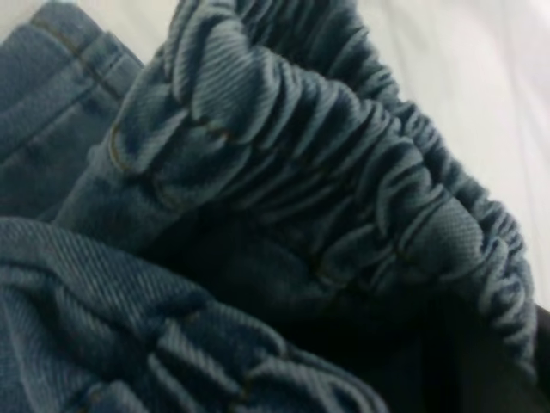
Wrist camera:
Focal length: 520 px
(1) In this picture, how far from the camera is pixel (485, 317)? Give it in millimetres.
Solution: 112
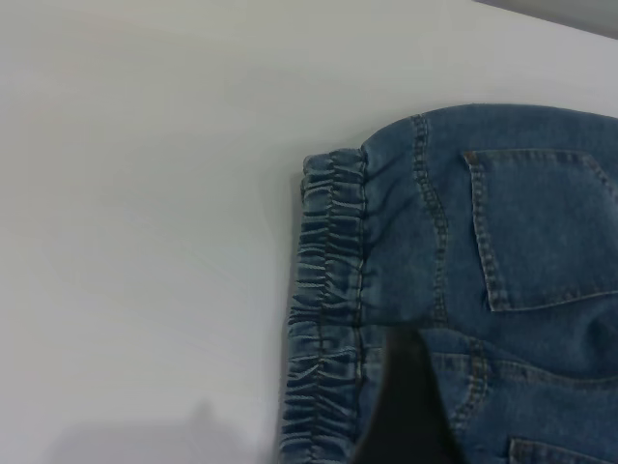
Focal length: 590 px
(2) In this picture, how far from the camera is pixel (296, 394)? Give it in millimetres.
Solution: 331
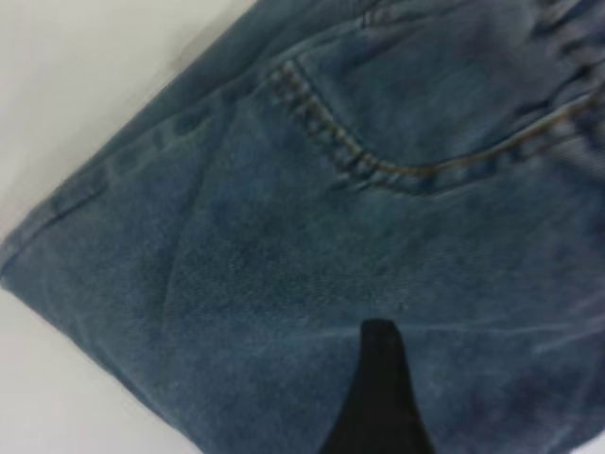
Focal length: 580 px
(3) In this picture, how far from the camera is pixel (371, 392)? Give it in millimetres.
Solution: 97
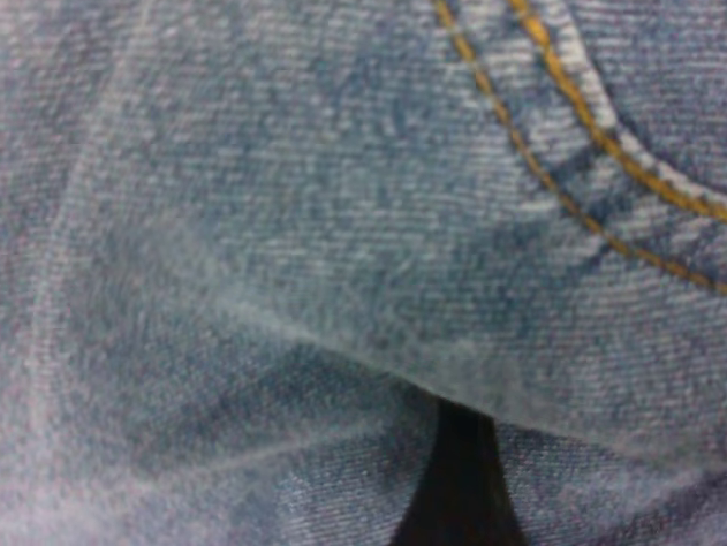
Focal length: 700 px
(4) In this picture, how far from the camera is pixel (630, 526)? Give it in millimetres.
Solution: 115
